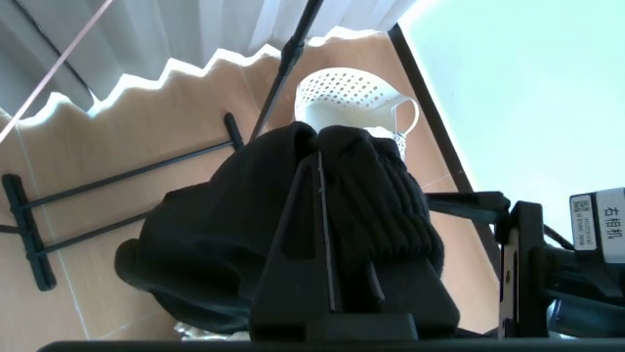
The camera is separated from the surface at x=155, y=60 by 1.14 m.
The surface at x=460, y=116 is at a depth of 1.50 m.
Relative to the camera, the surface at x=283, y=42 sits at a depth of 1.41 m.
